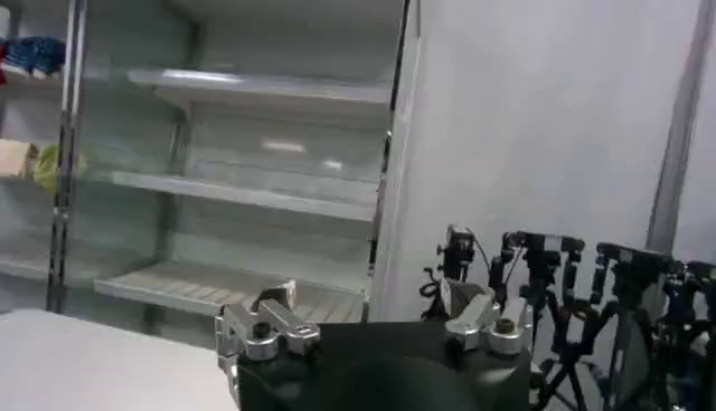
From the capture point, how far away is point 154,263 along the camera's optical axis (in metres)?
1.512

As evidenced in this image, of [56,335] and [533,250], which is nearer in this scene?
[56,335]

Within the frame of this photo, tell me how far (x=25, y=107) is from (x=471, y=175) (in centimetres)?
205.7

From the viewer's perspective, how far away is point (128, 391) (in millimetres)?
588

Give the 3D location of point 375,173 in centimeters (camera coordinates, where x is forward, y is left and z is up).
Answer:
(146.3, -5.0, 15.4)

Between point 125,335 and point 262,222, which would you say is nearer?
point 125,335

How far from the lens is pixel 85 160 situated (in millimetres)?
1144

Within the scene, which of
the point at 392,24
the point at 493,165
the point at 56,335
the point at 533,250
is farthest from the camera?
the point at 493,165

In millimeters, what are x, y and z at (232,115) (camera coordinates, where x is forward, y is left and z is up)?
(1539, 544, 405)

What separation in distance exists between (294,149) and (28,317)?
974 mm

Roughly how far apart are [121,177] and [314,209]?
0.675m

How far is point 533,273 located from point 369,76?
3.102ft

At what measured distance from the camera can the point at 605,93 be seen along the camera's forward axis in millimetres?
1478

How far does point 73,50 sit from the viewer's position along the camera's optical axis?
1075mm

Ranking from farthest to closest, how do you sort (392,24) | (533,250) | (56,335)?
(392,24), (533,250), (56,335)

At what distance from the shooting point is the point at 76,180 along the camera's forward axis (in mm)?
1126

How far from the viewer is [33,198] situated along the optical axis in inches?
65.57

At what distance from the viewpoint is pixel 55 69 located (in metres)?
1.258

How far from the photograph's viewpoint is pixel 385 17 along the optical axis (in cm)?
133.0

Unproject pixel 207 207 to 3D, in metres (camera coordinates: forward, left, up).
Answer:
(1.550, 0.650, 0.024)

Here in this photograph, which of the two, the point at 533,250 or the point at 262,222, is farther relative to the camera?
the point at 262,222

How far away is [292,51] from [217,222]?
0.770 meters

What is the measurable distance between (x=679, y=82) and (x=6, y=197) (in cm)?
291.9
